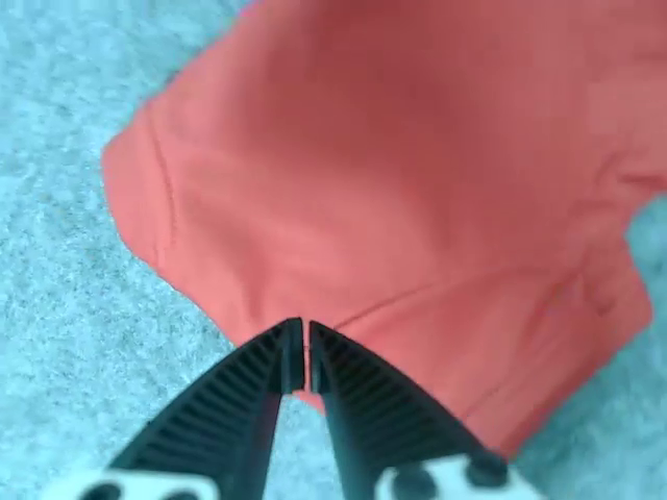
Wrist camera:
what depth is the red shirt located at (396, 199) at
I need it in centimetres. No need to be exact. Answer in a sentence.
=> The red shirt located at (396, 199) lies at roughly 18 centimetres from the camera.
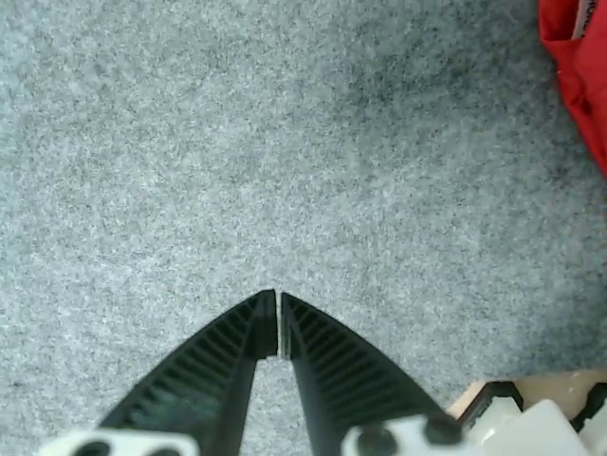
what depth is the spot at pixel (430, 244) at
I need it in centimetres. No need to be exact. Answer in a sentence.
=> The spot at pixel (430, 244) lies at roughly 21 centimetres from the camera.
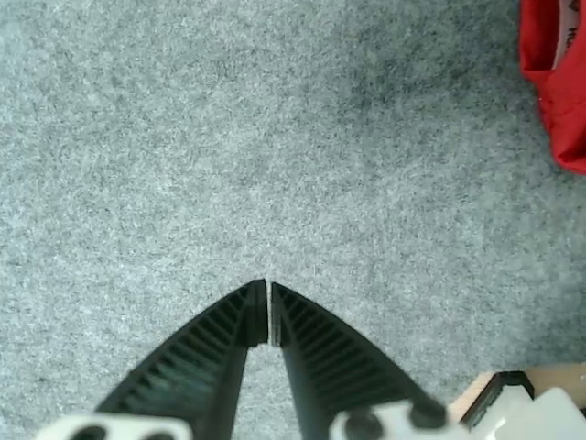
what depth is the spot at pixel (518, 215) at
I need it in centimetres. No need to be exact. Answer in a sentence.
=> The spot at pixel (518, 215) lies at roughly 20 centimetres from the camera.
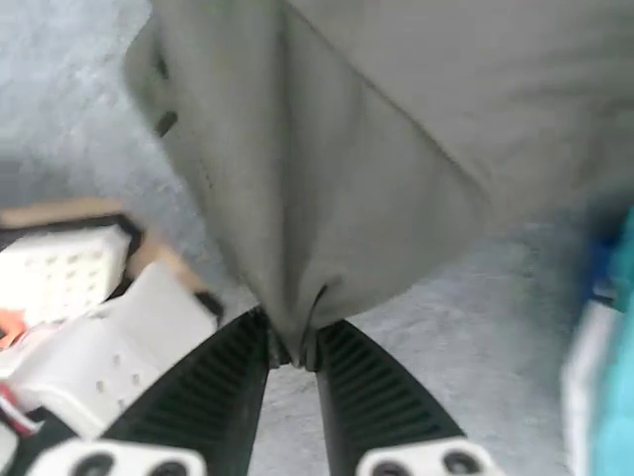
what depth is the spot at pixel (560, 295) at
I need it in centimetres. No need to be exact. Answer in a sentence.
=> The spot at pixel (560, 295) lies at roughly 22 centimetres from the camera.
